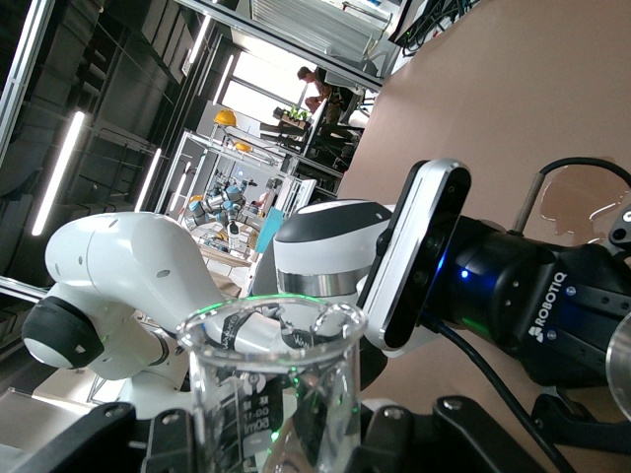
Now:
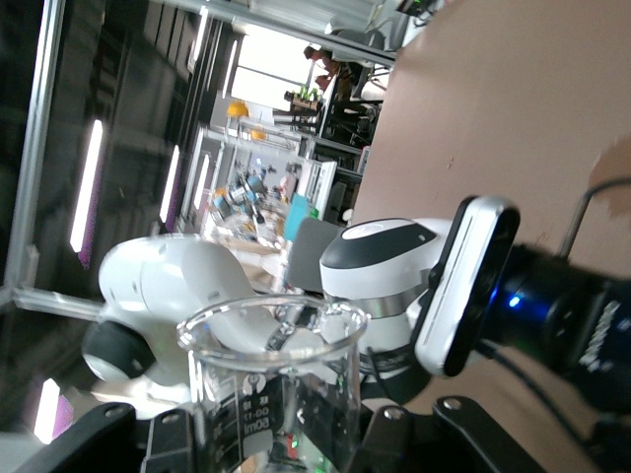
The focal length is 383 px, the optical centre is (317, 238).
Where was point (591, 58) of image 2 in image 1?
[553, 92]
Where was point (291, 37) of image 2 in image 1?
[287, 53]
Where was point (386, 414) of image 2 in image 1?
on the gripper
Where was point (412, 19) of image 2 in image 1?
[402, 50]
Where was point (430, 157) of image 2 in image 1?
[402, 177]
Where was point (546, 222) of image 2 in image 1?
hidden
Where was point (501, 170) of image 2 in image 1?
hidden
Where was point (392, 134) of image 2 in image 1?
[371, 155]
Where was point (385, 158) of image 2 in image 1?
[361, 177]
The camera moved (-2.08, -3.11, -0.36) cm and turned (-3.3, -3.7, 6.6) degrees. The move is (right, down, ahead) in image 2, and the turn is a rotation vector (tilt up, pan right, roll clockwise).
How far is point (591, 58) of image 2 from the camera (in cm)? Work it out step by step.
In image 1: (553, 92)
Lens distortion: small
Corrected for the turn = (553, 92) rotated by (3.3, 3.7, -6.6) degrees = (574, 29)
Disparity in y = 29 − 58 = -29 px
Pixels from centre = 29 − 238 = -209 px
Depth = (focal length × move down − pixels from centre × move ahead) / disparity = (383 × (-3.11) − (-209) × (-0.36)) / (-29) = (-1191.13 − 75.24) / (-29) = -1266.37 / (-29) = 43.7 cm
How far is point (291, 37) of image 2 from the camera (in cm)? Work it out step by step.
In image 1: (287, 53)
Lens distortion: small
Corrected for the turn = (287, 53) rotated by (3.3, 3.7, -6.6) degrees = (288, 29)
Disparity in y = 29 − 37 = -8 px, too small to triangulate
Estimated depth ≈ 134.2 cm
